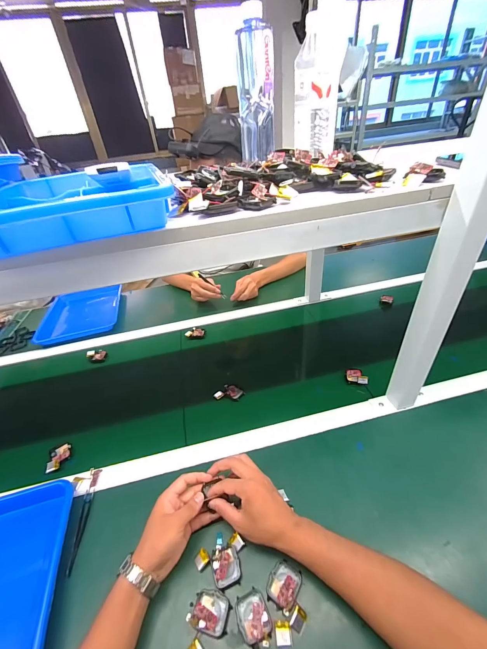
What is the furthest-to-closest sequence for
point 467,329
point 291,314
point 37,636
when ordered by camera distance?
1. point 467,329
2. point 291,314
3. point 37,636

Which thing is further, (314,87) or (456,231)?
(314,87)

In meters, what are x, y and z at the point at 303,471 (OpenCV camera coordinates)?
(0.107, 0.263, 0.495)

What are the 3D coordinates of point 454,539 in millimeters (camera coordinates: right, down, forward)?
(296, 302, 390)

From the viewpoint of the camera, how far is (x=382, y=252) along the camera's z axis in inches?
40.78

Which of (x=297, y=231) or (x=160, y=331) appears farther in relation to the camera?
(x=160, y=331)

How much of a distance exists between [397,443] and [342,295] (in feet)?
1.635

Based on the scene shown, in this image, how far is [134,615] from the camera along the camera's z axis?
330mm

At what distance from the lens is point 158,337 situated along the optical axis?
0.818 metres

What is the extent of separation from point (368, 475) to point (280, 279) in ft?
2.209

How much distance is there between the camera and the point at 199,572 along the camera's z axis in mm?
385

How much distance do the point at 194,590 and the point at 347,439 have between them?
328 mm

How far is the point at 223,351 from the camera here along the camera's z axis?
1.204 m

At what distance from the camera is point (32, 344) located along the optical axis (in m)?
0.833

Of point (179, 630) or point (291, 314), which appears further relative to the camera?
point (291, 314)

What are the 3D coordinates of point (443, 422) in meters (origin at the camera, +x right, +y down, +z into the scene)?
(0.364, 0.178, 0.505)

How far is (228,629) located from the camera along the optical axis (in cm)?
34.2

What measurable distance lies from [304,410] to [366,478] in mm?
171

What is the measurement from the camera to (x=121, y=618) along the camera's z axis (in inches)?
12.64

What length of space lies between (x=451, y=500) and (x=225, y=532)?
351 mm

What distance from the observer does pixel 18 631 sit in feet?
1.154

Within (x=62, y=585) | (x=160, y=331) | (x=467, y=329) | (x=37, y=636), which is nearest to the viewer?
(x=37, y=636)

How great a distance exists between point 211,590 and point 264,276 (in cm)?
80.2
